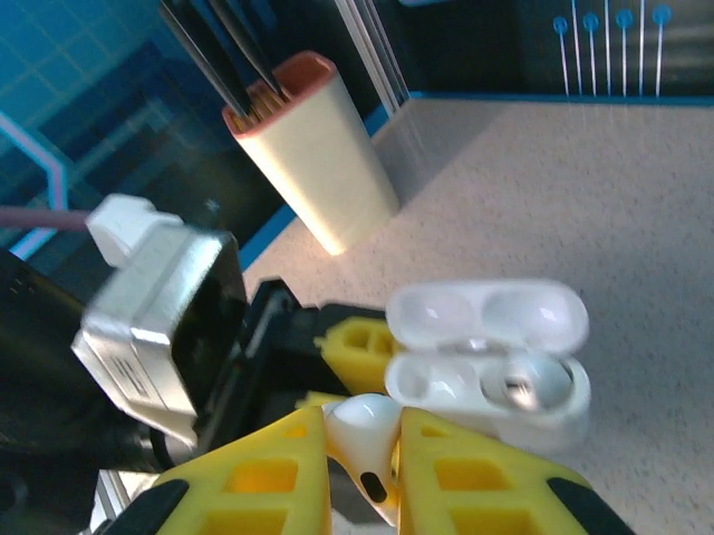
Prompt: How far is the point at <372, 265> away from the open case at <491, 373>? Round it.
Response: roughly 16 inches

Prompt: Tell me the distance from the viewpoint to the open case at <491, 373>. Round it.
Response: roughly 5 inches

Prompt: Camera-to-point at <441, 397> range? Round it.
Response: roughly 5 inches

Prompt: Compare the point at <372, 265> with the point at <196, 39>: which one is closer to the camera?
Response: the point at <196, 39>

